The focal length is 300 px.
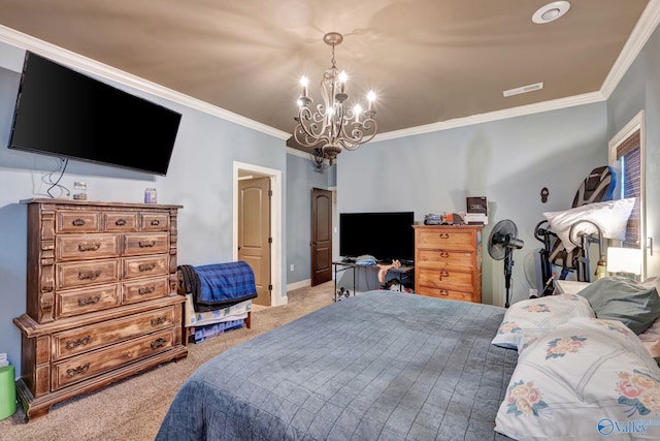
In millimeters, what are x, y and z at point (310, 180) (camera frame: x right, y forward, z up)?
(-388, 6094, 818)

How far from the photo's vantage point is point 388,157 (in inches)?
187

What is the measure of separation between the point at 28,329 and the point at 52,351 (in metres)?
0.21

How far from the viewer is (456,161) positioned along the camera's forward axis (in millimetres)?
4180

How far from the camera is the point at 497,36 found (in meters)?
2.31

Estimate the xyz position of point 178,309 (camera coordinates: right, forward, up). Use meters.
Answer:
(-1.43, 2.83, -0.84)

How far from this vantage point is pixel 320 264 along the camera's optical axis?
20.5 ft

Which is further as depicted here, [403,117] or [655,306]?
[403,117]

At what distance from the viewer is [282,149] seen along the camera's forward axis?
4.76 metres

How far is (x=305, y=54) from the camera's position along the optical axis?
8.37ft

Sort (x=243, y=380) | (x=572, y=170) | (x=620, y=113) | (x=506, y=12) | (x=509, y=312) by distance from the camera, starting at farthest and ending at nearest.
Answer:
1. (x=572, y=170)
2. (x=620, y=113)
3. (x=506, y=12)
4. (x=509, y=312)
5. (x=243, y=380)

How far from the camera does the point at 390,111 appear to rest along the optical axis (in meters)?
3.79

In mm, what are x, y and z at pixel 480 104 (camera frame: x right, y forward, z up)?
(1820, 3633, 1401)

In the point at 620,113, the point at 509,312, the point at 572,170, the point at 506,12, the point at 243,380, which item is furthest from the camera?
the point at 572,170

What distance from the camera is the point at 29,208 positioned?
2.28 m

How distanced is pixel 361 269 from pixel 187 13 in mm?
3993

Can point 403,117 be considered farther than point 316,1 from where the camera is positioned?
Yes

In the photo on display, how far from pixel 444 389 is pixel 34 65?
3.10 m

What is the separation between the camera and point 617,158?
3100 mm

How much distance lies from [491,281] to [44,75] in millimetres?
4884

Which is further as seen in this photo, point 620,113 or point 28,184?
point 620,113

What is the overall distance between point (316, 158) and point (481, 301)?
3.84 m

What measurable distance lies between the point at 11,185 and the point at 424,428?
3201mm
